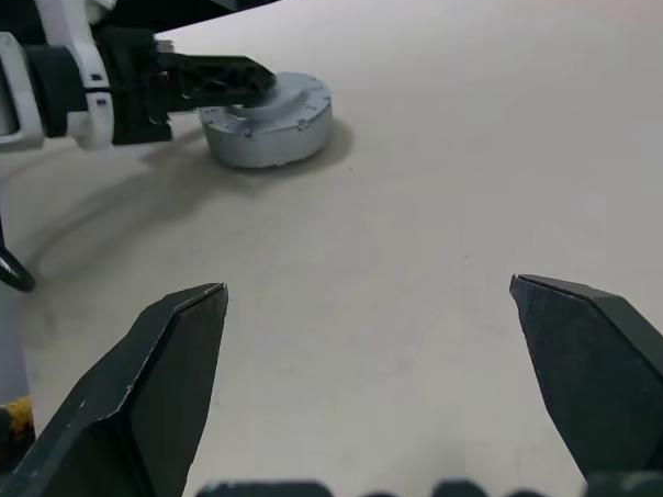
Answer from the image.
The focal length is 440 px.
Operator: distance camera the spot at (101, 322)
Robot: Roughly 21.0 centimetres
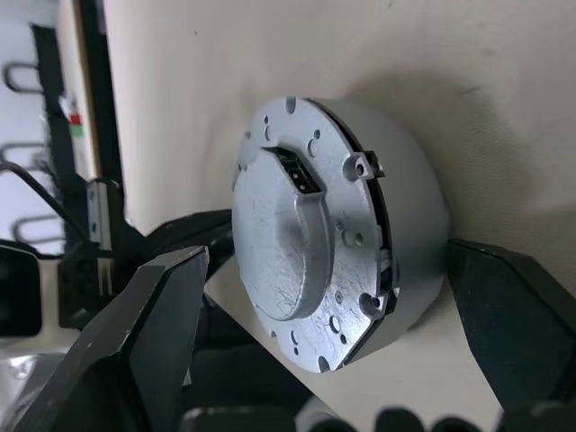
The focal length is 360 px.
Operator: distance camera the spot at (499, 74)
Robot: Roughly 8.9 centimetres
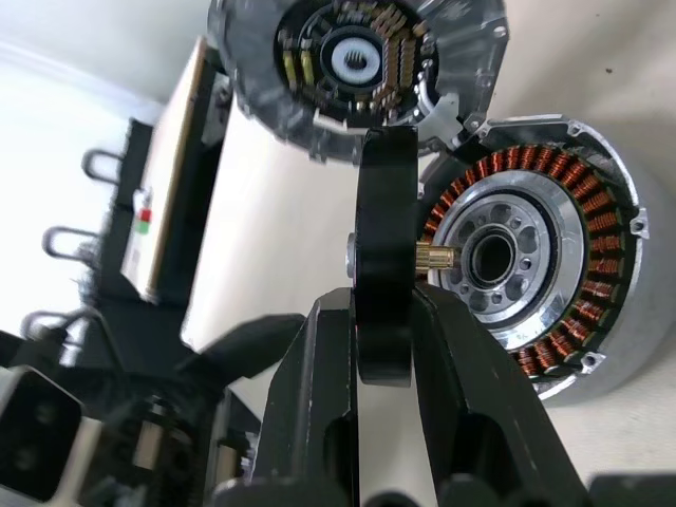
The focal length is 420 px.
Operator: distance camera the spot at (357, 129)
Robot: Roughly 15.8 centimetres
